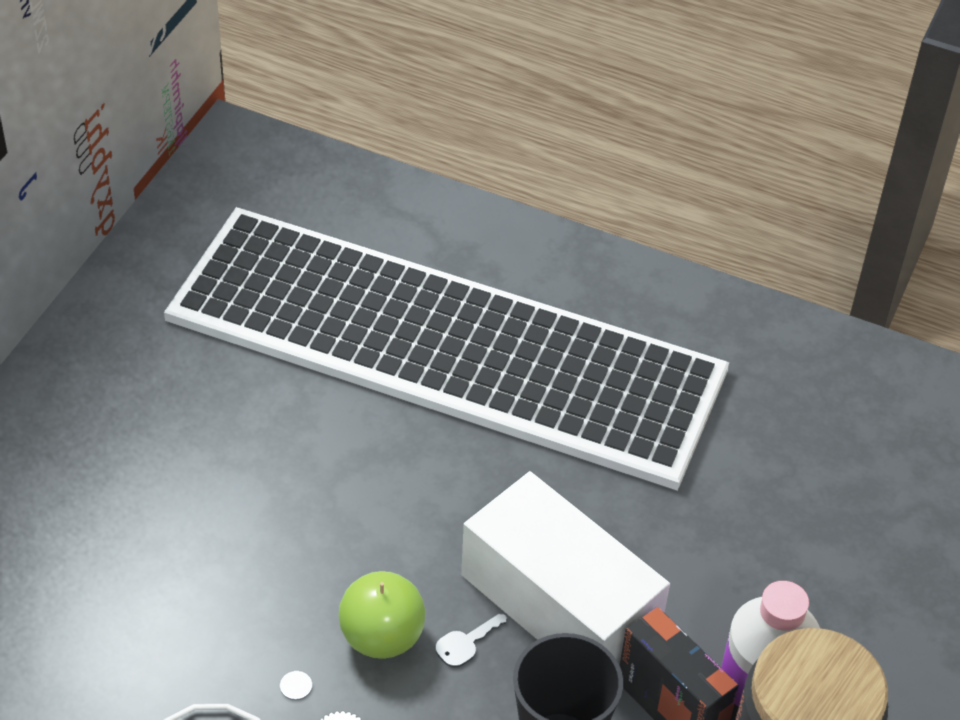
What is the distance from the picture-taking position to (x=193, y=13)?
5.493 ft

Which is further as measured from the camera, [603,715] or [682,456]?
[682,456]

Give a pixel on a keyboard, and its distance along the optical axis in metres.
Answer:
(453,346), 1.575 metres

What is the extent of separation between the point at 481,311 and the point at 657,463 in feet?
0.656

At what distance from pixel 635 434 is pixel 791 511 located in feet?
0.431

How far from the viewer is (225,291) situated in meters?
1.604

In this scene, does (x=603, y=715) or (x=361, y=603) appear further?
(x=361, y=603)

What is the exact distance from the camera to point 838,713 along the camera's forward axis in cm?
121.3

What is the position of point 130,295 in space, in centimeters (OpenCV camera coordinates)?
(-28.5, -5.3, 162.1)

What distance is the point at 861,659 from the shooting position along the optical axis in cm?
123.9

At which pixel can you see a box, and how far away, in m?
(673, 673), 1.323 m

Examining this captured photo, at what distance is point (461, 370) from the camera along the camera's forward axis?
5.113 ft

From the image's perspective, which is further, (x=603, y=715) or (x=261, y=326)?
(x=261, y=326)

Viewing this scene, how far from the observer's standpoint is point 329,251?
5.373 ft

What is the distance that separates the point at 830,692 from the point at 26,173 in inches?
28.07

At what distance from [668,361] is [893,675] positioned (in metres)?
0.311

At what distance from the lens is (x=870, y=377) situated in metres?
1.591

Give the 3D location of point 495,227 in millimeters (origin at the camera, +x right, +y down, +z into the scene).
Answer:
(13, -112, 1686)

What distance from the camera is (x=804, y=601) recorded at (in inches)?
50.79
